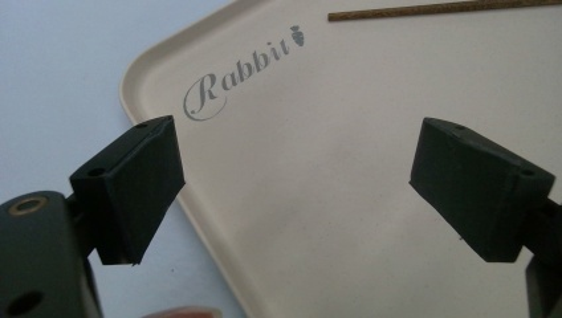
Relative to the camera, is point (343, 277) nearer than point (414, 105)? Return a boolean. Answer: true
Which of these is closer to the viewer: point (504, 104) or point (447, 127)? Use a full sentence. Answer: Out of point (504, 104) and point (447, 127), closest to the camera is point (447, 127).
What's the length of the vector from point (343, 277) to point (414, 105)? Use a full sentence. Answer: A straight line from point (343, 277) to point (414, 105) would be 11.3 centimeters long.
distance camera point (399, 47)
Use a full sentence. Answer: Point (399, 47) appears at a camera distance of 19.9 centimeters.
Checking: how far is point (85, 159) from my camera right now? Use a full sentence. Answer: Seen from the camera, point (85, 159) lies at a depth of 18.0 centimeters.
Depth to point (281, 198), please. Use a full sentence. Answer: The distance between the lens and point (281, 198) is 16.3 centimeters.
